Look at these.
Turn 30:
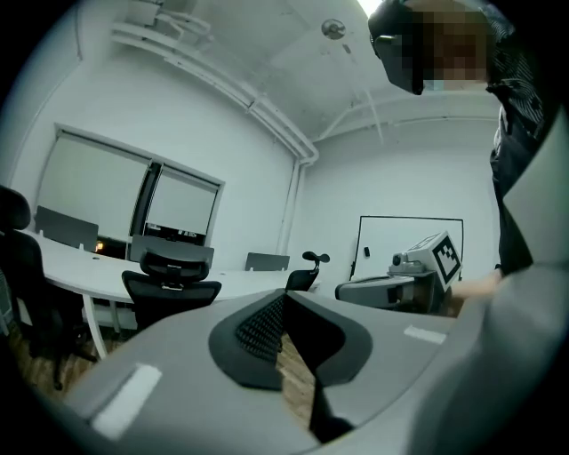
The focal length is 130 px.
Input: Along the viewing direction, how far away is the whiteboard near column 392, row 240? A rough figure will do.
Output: 4 ft
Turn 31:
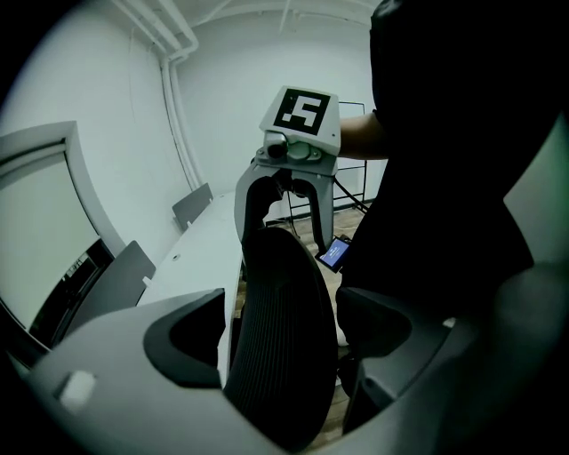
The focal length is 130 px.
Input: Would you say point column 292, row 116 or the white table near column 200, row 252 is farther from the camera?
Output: the white table near column 200, row 252
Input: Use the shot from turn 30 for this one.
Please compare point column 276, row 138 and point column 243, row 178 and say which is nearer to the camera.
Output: point column 243, row 178
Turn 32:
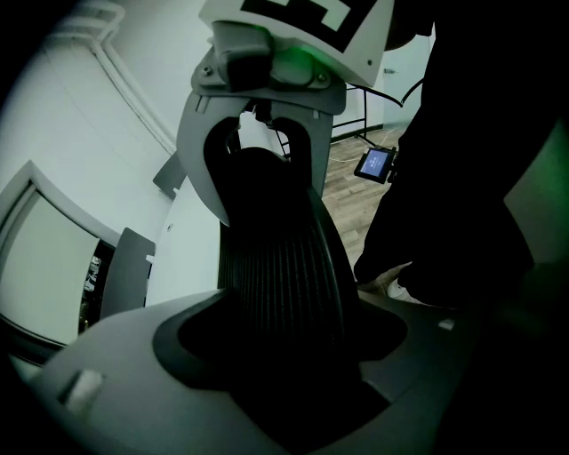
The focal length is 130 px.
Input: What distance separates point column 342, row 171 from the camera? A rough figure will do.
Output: 5 ft
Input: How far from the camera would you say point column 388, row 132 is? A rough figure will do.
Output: 6 ft
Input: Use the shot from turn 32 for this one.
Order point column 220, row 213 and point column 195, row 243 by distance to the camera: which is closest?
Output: point column 220, row 213
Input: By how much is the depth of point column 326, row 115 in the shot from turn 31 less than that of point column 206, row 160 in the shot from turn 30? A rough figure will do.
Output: 4 ft
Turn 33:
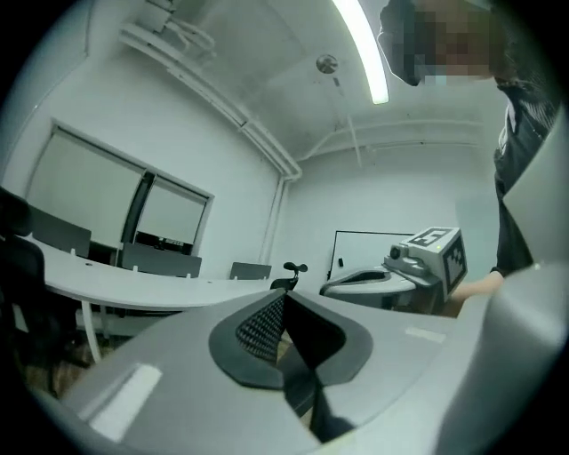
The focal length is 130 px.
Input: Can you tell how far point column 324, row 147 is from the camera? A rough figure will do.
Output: 8 ft
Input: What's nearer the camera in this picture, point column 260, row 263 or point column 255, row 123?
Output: point column 255, row 123
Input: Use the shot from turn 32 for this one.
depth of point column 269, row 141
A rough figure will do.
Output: 6 ft
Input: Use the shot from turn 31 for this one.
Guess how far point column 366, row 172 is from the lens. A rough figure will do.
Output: 7 ft
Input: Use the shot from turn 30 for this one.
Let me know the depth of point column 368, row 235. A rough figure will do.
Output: 5 ft
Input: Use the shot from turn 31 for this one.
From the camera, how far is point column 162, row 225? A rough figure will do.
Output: 3 ft
